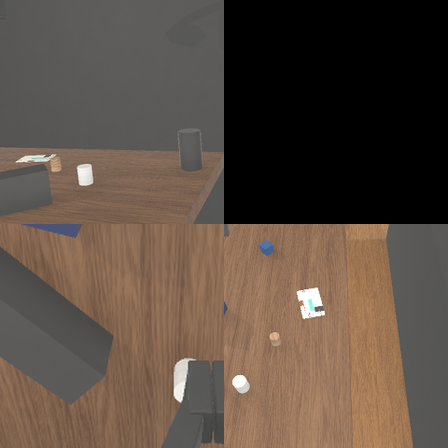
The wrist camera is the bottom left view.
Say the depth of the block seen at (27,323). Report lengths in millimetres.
367 mm from the camera.
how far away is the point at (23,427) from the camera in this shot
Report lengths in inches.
About 20.2 in.
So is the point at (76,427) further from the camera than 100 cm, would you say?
no
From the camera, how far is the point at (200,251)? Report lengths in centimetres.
37.7 cm from the camera.
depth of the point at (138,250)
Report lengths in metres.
It's roughly 0.384 m from the lens.
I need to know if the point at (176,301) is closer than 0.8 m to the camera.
yes
